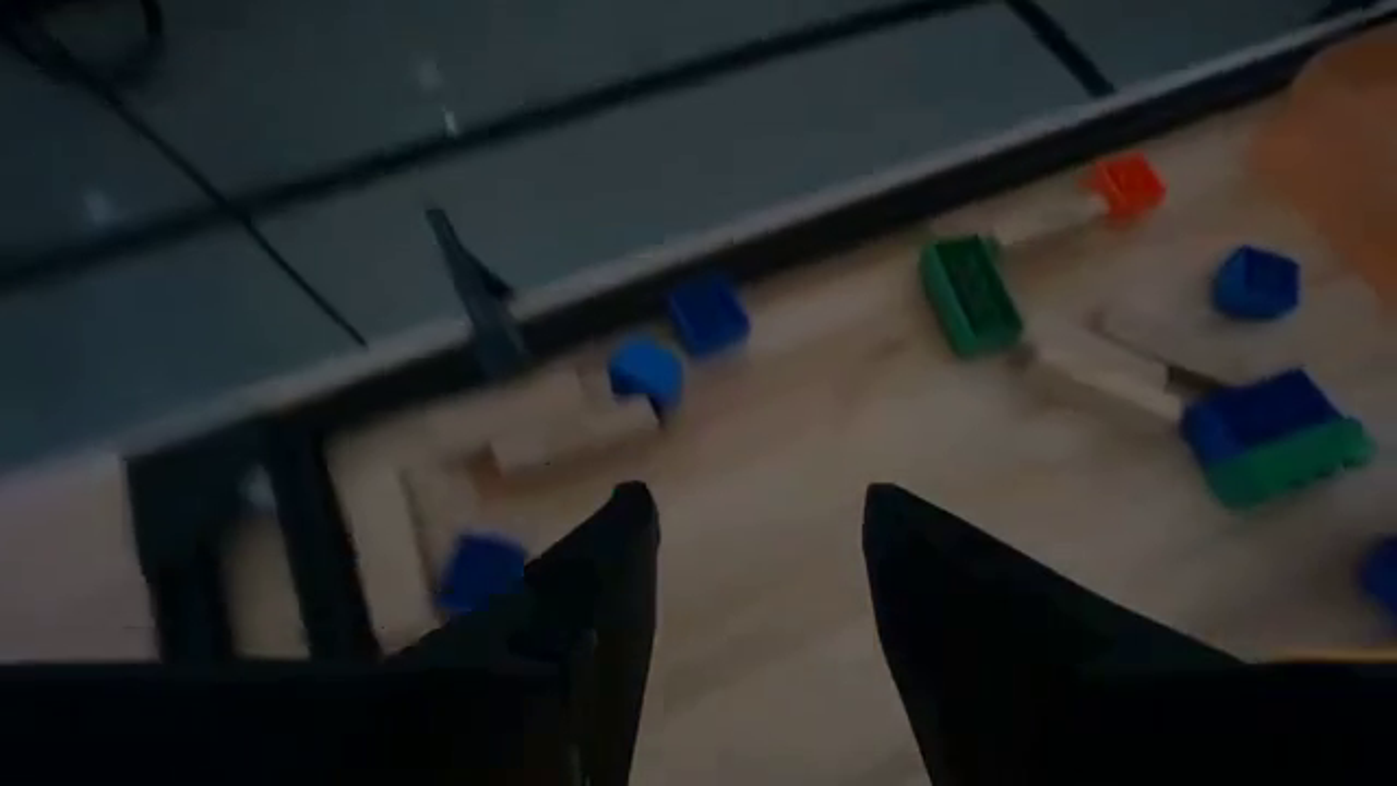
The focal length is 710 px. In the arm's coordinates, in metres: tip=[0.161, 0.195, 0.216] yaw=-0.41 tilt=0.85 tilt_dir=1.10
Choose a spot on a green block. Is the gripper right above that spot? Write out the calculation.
Green block: at (972, 304)
Where the gripper would land: (691, 687)
Gap right in the picture ≈ 0.144 m
Gap up in the picture ≈ 0.185 m
Picture right, in the arm's axes = (cos(yaw), sin(yaw)) = (cos(-0.41), sin(-0.41)) = (0.917, -0.399)
Picture up, in the arm's axes = (-sin(yaw), cos(yaw)) = (0.399, 0.917)
Move = gap right * picture right + gap up * picture up = 0.144 * (0.917, -0.399) + 0.185 * (0.399, 0.917) = (0.206, 0.112) m
New position = tip + move = (0.161, 0.195) + (0.206, 0.112) = (0.367, 0.307) m
Distance to move = sqrt(0.206^2 + 0.112^2) = 0.234 m
Lined up (within 0.02 m)? 0.234 >= 0.02, so no
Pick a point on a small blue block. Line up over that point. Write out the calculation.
Small blue block: at (1258, 274)
Where the gripper would land: (691, 687)
Gap right in the picture ≈ 0.309 m
Gap up in the picture ≈ 0.210 m
Picture right, in the arm's axes = (cos(yaw), sin(yaw)) = (cos(-0.41), sin(-0.41)) = (0.917, -0.399)
Picture up, in the arm's axes = (-sin(yaw), cos(yaw)) = (0.399, 0.917)
Move = gap right * picture right + gap up * picture up = 0.309 * (0.917, -0.399) + 0.210 * (0.399, 0.917) = (0.367, 0.069) m
New position = tip + move = (0.161, 0.195) + (0.367, 0.069) = (0.528, 0.264) m
Distance to move = sqrt(0.367^2 + 0.069^2) = 0.373 m
Lined up before the move (within 0.02 m)? 0.373 >= 0.02, so no
